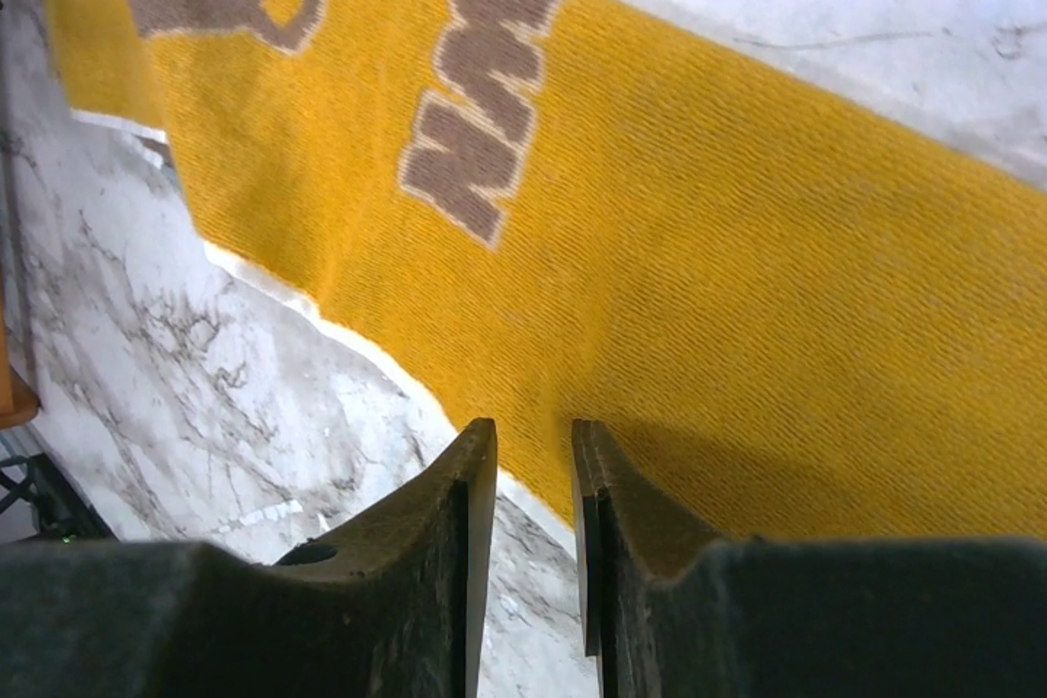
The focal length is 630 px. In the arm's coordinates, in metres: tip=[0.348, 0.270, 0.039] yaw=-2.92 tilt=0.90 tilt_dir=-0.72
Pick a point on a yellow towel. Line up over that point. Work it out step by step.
Yellow towel: at (634, 239)
Spot straight below the gripper: (572, 416)
Offset right in the image ≈ 0.017 m
Offset up in the image ≈ 0.044 m
Image right, in the arm's axes = (cos(yaw), sin(yaw)) = (cos(-2.92), sin(-2.92)) = (-0.976, -0.220)
Image up, in the arm's axes = (-sin(yaw), cos(yaw)) = (0.220, -0.976)
Move = offset right × image right + offset up × image up = 0.017 × (-0.976, -0.220) + 0.044 × (0.220, -0.976) = (-0.007, -0.047) m
Goal = tip + move = (0.348, 0.270) + (-0.007, -0.047) = (0.341, 0.223) m
Length of the move = √((-0.007)² + (-0.047)²) = 0.048 m
Already lined up (within 0.02 m)? 0.048 ≥ 0.02, so no
